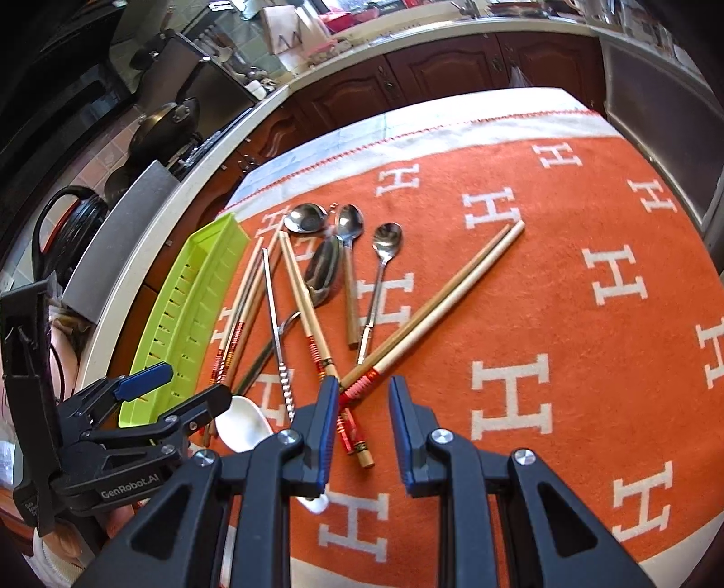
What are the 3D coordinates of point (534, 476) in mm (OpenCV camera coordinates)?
(48, 46, 56)

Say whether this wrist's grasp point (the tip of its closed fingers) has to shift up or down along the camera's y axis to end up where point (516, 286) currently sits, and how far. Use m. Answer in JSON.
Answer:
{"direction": "up", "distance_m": 0.054}

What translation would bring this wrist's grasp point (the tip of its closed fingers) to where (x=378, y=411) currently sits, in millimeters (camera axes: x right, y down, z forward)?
(9, 24, 32)

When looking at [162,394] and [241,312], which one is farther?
[241,312]

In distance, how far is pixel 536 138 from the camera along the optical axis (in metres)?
0.21

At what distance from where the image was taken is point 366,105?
2.460 feet

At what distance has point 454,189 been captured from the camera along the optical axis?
225mm

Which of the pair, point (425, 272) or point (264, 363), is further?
point (264, 363)

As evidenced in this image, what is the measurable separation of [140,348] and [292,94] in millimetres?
925

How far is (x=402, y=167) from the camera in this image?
274mm

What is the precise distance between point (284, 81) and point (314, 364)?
1.16 metres

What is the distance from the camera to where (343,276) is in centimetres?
22.6

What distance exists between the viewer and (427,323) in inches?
6.61

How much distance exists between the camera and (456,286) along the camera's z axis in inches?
6.77

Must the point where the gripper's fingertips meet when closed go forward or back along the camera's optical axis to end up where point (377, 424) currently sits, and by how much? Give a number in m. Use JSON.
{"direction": "forward", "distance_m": 0.028}

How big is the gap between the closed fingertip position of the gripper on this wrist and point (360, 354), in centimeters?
5.0

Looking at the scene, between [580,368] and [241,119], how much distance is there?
35.34 inches

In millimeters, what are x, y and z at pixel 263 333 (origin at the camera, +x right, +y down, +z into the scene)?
(-90, 19, 241)

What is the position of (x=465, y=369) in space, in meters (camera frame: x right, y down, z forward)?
(0.060, 0.033, 0.151)

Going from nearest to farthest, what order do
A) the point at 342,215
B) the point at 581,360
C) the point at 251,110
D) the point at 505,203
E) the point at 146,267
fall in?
the point at 581,360
the point at 505,203
the point at 342,215
the point at 146,267
the point at 251,110

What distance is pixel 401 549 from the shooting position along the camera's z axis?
11.1 centimetres

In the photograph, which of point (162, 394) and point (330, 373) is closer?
point (330, 373)

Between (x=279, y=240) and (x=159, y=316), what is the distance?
20.2cm

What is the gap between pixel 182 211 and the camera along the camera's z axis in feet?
1.41

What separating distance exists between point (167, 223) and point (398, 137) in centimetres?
42.3

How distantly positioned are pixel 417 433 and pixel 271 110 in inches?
35.52

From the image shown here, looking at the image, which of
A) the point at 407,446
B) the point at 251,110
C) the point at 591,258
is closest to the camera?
the point at 407,446
